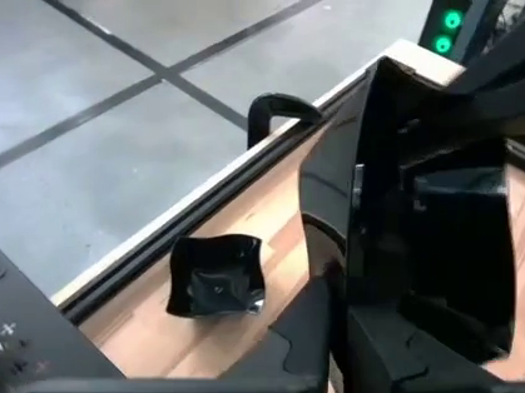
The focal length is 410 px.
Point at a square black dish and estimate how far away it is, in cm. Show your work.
Position in the image: (214, 263)
Endpoints: (172, 278), (262, 272)
Size in the image = √((262 - 172)² + (278 - 272)²) = 90 px
Physical size ≈ 8.6 cm
Depth = focal length × physical size / size in the image = 410 × 8.6 / 90 = 39.2 cm
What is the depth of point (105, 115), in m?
1.843
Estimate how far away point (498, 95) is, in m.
0.121
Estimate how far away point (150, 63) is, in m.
2.133
